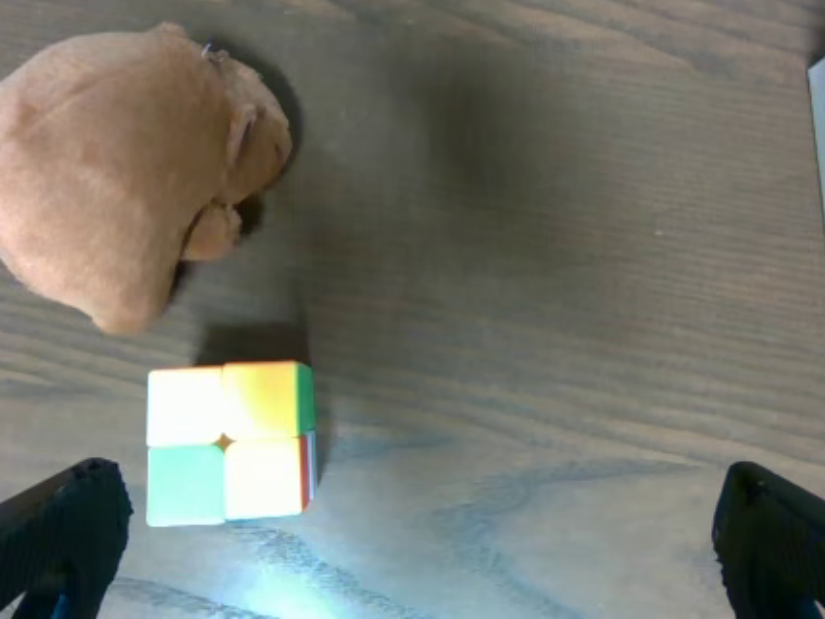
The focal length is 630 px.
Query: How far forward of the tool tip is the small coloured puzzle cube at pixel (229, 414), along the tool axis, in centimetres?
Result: 9.1 cm
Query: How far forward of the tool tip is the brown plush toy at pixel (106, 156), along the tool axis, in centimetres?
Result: 11.2 cm
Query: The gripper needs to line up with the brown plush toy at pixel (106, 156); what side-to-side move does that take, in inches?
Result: left 3.6 in
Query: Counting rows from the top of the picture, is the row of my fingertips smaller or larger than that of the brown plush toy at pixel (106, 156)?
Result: larger
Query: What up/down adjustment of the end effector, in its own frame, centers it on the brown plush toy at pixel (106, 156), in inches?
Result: up 0.9 in
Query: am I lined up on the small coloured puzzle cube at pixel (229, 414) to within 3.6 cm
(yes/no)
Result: no
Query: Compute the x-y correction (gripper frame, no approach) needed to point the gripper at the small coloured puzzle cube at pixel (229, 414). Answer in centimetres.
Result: left 5.9 cm / down 5.8 cm
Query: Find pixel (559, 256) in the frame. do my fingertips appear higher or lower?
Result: lower
